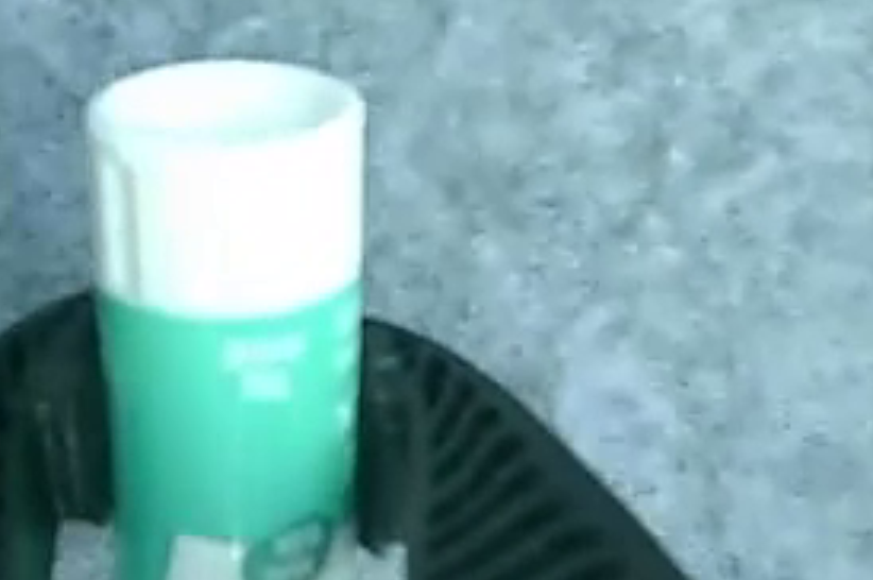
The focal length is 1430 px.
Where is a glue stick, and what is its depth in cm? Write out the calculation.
Position in the image: (227, 237)
Opposite edges: (116, 450), (352, 450)
Size in the image = 352 - 116 = 236 px
Real size ≈ 1.9 cm
Depth = focal length * real size / size in the image = 1430 * 1.9 / 236 = 11.5 cm
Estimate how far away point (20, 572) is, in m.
0.10
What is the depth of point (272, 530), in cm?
11.5
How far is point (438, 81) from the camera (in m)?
0.16
